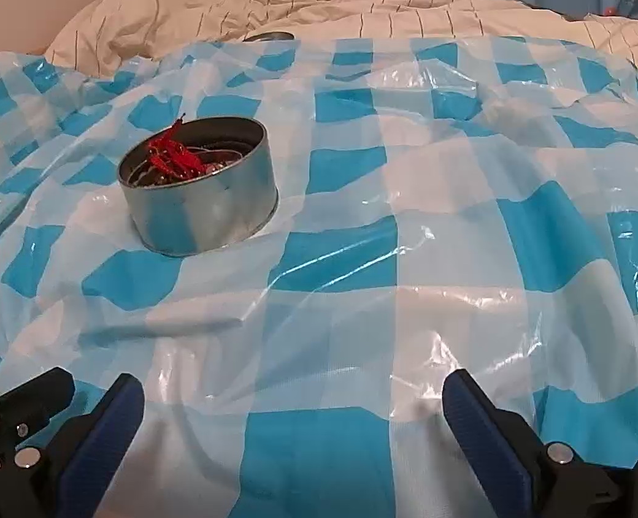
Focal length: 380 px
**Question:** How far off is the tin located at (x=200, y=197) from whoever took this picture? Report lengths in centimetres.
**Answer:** 19.1 centimetres.

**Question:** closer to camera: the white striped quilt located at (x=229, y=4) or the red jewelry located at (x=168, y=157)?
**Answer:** The red jewelry.

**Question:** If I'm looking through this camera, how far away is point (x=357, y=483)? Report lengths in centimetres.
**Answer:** 10.6 centimetres.

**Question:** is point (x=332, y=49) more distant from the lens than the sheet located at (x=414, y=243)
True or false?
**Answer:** True.

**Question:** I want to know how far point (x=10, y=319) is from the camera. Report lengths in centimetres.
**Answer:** 19.2 centimetres.

